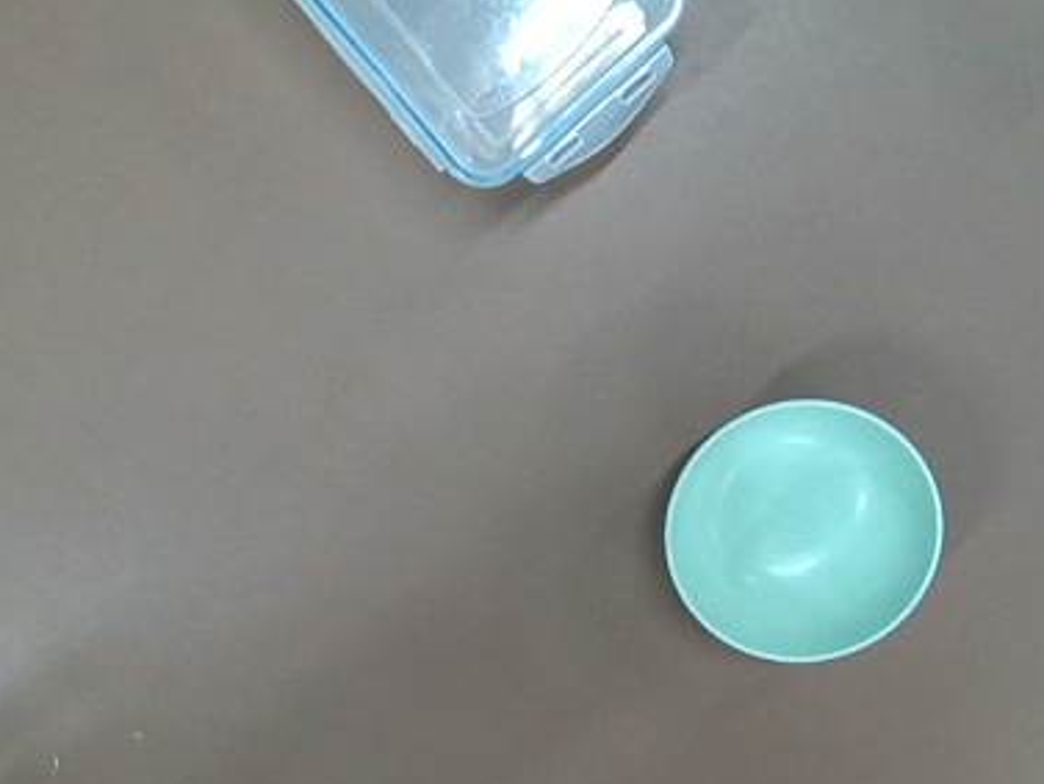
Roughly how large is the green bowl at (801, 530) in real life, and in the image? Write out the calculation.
Actual size ≈ 13.7 cm
Opposite edges: (706, 629), (902, 433)
Size in pixels = sqrt((902 - 706)^2 + (629 - 433)^2) = 277 px
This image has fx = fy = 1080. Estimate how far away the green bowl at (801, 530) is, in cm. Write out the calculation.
Distance from the camera = focal length * actual size / size in pixels = 1080 * 13.7 / 277 = 53.4 cm
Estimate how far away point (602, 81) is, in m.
0.458
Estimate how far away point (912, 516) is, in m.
0.532
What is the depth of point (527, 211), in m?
0.544
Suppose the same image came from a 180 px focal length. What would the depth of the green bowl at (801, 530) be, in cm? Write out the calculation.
Distance from the camera = focal length * actual size / size in pixels = 180 * 13.7 / 277 = 8.9 cm
